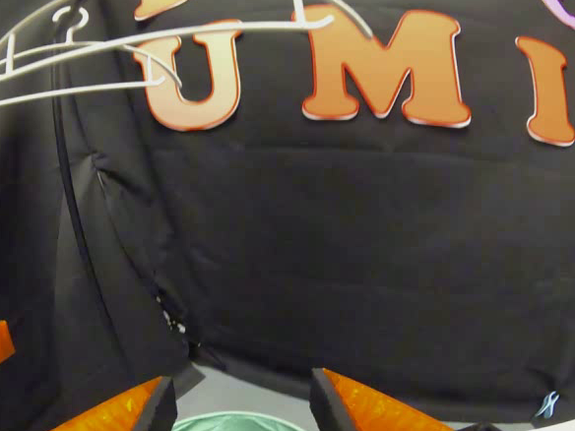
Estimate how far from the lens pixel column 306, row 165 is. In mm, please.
Around 700 millimeters
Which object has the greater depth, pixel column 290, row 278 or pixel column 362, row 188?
Pixel column 290, row 278
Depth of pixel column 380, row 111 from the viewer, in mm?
Around 623 millimeters
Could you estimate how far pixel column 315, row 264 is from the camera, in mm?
Around 758 millimeters
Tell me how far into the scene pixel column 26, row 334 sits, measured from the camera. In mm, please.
Around 611 millimeters
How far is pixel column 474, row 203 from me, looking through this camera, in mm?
Around 617 millimeters
